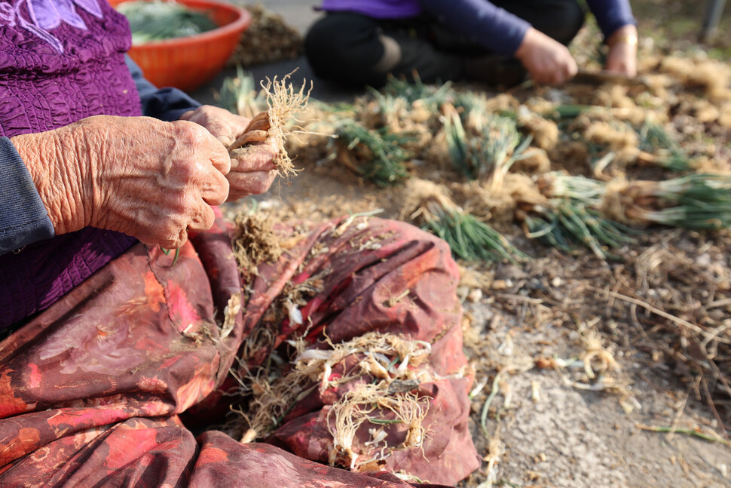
**The bunch of green onion seen at (575, 216) — depth?
A. 2.0 m
B. 0.9 m
C. 0.6 m
D. 1.3 m**
D. 1.3 m

